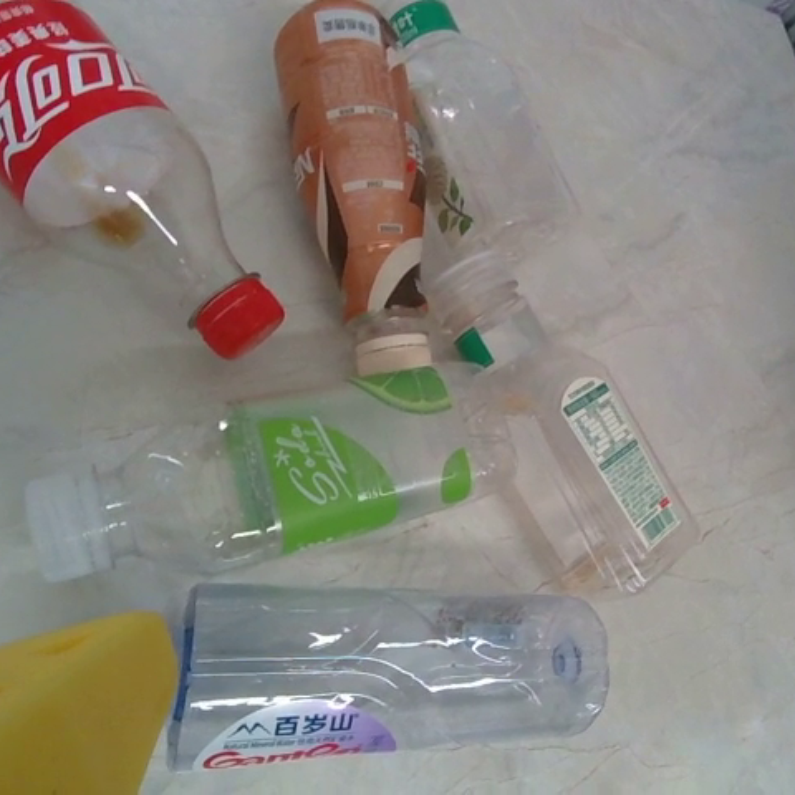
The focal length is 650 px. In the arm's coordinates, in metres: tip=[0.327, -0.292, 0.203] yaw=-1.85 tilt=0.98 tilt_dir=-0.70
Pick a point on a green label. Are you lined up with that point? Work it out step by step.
Green label: at (333, 492)
Spot straight below the gripper: (270, 665)
Gap right in the picture ≈ 0.011 m
Gap up in the picture ≈ 0.053 m
Picture right, in the arm's axes = (cos(yaw), sin(yaw)) = (cos(-1.85), sin(-1.85)) = (-0.276, -0.961)
Picture up, in the arm's axes = (-sin(yaw), cos(yaw)) = (0.961, -0.276)
Move = gap right * picture right + gap up * picture up = 0.011 * (-0.276, -0.961) + 0.053 * (0.961, -0.276) = (0.048, -0.025) m
Target = tip + move = (0.327, -0.292) + (0.048, -0.025) = (0.375, -0.317) m
Length of the move = sqrt(0.048^2 + (-0.025)^2) = 0.054 m
Lined up (within 0.02 m)? 0.054 >= 0.02, so no
